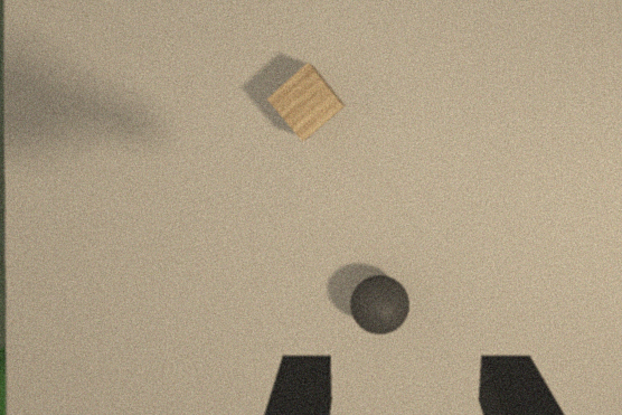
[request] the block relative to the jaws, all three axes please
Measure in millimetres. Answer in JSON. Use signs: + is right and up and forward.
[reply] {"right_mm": -51, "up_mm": 67, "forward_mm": 236}
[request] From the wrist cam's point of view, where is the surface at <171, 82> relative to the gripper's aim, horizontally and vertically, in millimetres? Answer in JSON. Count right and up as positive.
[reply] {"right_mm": -146, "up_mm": 79}
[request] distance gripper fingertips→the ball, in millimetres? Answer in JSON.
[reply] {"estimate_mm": 235}
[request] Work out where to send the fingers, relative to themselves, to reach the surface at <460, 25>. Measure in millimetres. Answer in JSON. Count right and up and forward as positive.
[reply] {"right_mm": 49, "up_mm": 115, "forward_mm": 271}
